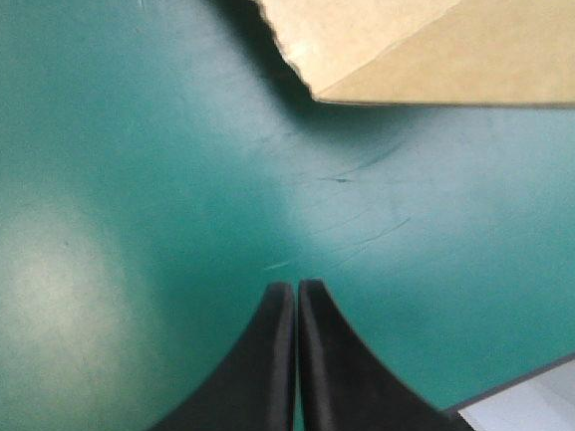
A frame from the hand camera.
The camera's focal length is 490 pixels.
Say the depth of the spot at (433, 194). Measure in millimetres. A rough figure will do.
168 mm

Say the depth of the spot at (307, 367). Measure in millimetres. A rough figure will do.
92 mm

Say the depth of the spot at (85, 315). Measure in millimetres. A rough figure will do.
163 mm

